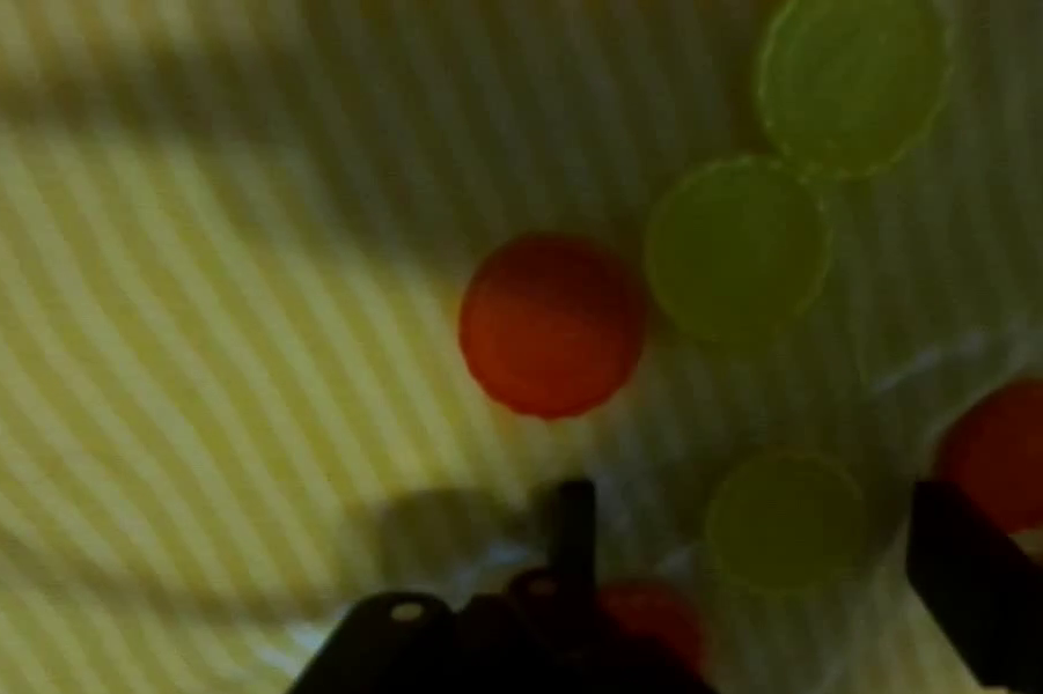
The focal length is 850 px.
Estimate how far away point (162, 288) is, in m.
0.138
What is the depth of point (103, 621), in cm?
16.1
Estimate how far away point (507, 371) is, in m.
0.145
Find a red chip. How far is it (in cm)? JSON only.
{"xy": [1025, 447], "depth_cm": 16.2}
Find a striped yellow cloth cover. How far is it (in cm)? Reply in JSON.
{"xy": [197, 189], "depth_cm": 13.3}
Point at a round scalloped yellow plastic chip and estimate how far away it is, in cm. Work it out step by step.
Pixel: (856, 53)
Edge pixels: (756, 88), (945, 88)
Span in pixels = 945 - 756 = 189 px
Physical span ≈ 3.0 cm
Distance from the camera = focal length × physical span / span in pixels = 850 × 3.0 / 189 = 13.5 cm
